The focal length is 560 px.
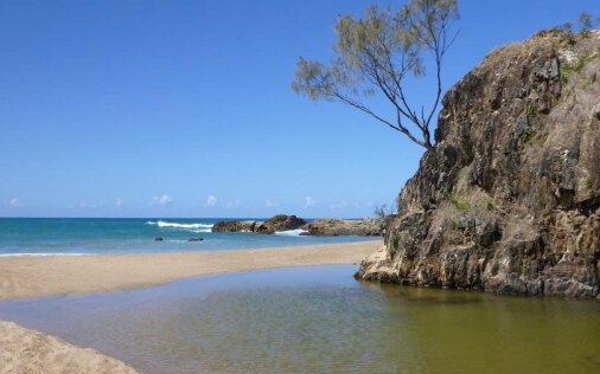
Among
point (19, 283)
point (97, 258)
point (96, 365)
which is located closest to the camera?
point (96, 365)

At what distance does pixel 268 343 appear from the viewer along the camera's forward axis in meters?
12.9

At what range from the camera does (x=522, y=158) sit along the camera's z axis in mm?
21502

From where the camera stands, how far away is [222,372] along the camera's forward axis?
10488mm

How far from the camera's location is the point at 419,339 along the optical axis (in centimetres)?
1303

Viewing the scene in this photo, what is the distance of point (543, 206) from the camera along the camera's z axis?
787 inches

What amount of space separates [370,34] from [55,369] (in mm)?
24495

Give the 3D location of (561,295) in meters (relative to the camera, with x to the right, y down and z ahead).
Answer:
(8.78, 3.65, 18.61)

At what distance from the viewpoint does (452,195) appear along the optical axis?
23277mm

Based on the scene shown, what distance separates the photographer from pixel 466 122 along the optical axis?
24.3 metres

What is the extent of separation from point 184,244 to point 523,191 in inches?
1574

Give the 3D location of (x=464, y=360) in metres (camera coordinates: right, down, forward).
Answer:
(3.25, 3.44, 10.98)

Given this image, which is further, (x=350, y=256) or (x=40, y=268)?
(x=350, y=256)

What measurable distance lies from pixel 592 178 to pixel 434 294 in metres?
6.69

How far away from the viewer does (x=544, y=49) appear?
22589 millimetres

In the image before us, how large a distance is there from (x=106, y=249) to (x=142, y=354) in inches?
1470

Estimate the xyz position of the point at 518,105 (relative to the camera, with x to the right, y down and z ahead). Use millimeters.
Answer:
(8762, -3249, 22367)

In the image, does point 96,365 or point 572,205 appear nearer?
point 96,365

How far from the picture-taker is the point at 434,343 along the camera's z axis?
12.5 metres

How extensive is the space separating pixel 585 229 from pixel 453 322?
6953mm

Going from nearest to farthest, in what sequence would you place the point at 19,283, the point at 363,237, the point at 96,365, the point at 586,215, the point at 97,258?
1. the point at 96,365
2. the point at 586,215
3. the point at 19,283
4. the point at 97,258
5. the point at 363,237

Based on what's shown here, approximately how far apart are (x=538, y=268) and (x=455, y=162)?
6385mm

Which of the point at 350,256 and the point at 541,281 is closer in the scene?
the point at 541,281
